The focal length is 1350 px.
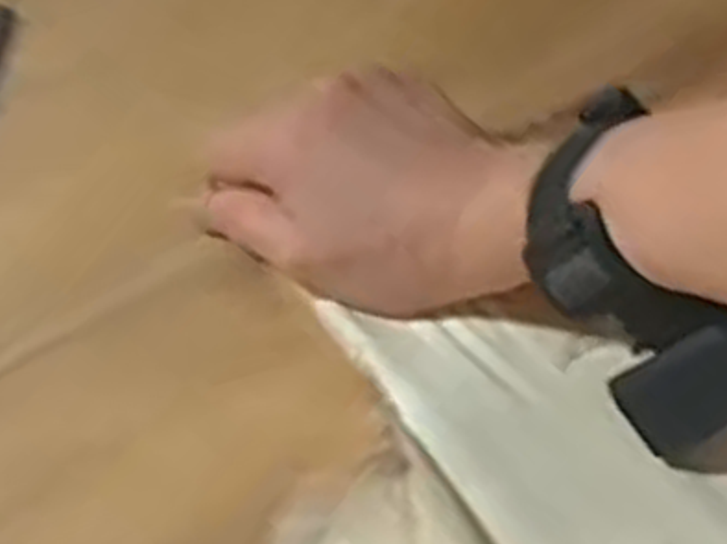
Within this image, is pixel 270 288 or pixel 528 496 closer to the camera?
pixel 528 496

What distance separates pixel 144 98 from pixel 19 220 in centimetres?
7.7

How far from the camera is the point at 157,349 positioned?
1.636 ft

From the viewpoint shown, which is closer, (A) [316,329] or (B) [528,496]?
(B) [528,496]

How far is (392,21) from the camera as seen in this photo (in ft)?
1.959

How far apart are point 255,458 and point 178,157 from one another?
0.480ft

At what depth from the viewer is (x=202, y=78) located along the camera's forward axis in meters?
0.572

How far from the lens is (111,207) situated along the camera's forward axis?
54.0 cm

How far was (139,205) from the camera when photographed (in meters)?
0.538

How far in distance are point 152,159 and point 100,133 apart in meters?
0.028

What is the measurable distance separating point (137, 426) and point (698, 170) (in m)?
0.220

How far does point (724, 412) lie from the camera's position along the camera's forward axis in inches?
17.53

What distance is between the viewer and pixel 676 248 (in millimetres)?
384

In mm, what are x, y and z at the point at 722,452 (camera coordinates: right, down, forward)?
(117, 59, 441)

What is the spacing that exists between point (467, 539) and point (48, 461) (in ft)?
0.510

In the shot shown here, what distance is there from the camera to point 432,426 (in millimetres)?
457

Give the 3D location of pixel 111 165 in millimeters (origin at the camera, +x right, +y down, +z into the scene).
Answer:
(-103, -44, 554)

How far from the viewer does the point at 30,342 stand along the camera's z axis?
1.661ft

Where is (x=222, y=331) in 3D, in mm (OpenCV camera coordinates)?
(-52, 22, 498)

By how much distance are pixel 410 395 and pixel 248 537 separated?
7.4 centimetres
